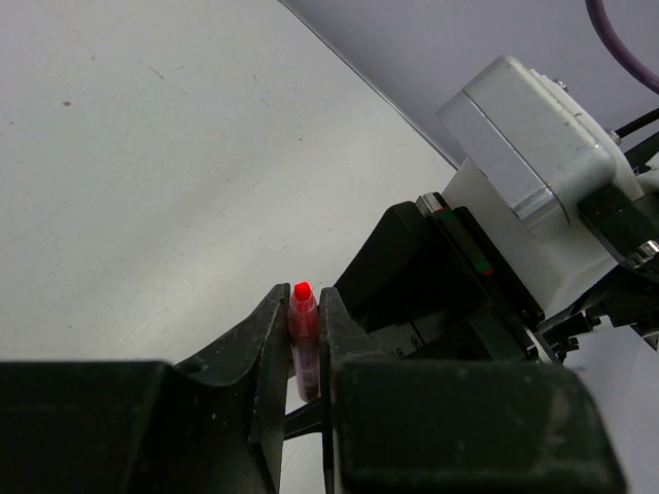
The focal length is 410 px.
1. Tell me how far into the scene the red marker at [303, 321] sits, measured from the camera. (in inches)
5.1 in
